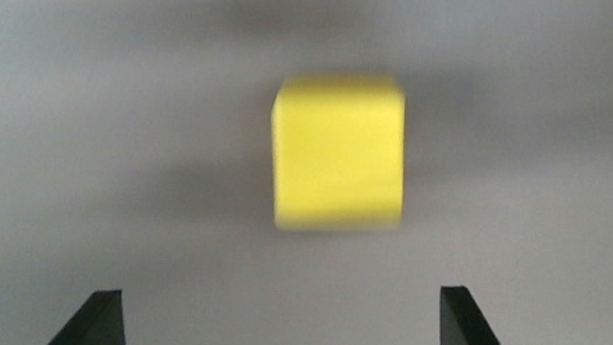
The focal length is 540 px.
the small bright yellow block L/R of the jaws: right
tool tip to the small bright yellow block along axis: 4.5 cm
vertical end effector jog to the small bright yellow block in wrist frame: 4.5 cm up
